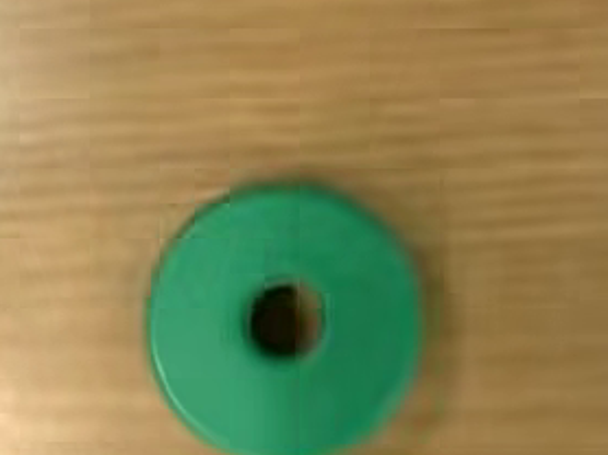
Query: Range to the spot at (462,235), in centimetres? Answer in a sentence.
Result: Its depth is about 19.4cm.
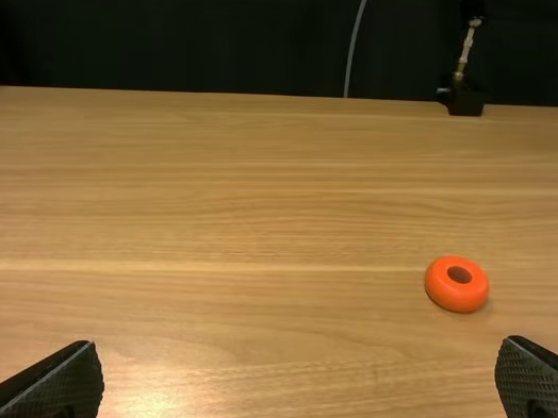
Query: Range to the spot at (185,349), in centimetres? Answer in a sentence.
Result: Its depth is about 25.1cm.
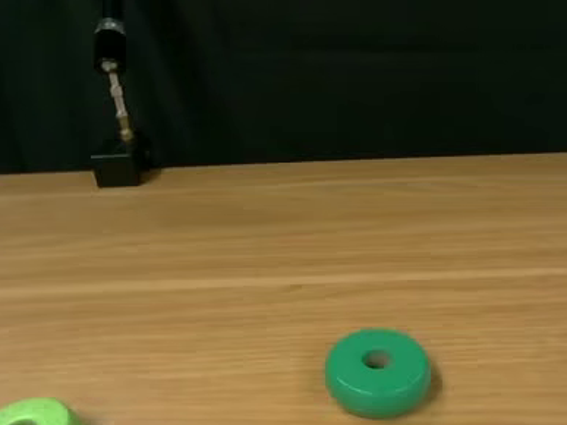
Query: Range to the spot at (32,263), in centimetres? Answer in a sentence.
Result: Its depth is about 47.9cm.
